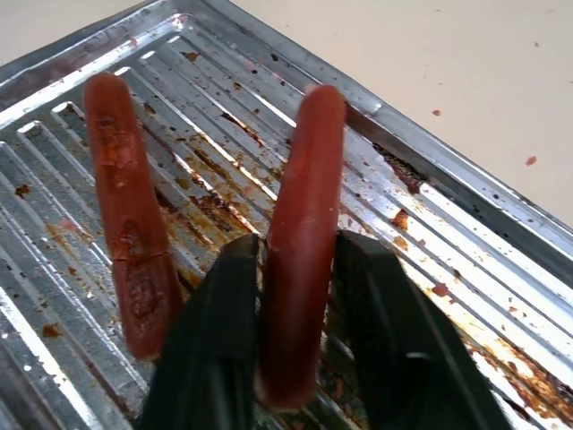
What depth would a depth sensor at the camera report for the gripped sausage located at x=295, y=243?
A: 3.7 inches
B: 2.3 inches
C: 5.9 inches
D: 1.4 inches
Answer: A
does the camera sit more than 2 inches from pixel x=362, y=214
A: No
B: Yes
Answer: B
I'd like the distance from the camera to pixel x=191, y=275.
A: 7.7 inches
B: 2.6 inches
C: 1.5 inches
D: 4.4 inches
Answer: D
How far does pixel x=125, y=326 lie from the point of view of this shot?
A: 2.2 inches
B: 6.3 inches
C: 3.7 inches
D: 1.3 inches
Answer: C
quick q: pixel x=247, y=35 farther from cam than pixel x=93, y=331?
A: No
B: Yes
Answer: B
